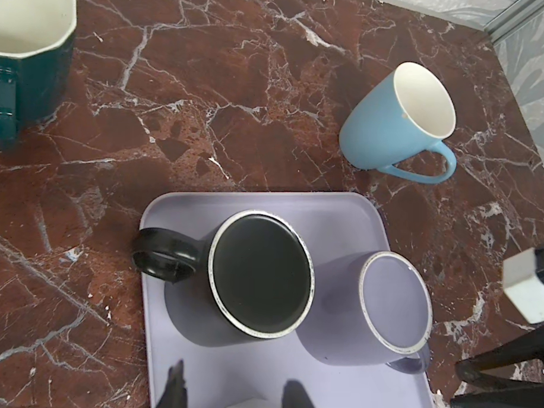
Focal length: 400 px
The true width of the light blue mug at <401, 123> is 10.0 cm.
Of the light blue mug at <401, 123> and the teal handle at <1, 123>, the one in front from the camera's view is the teal handle.
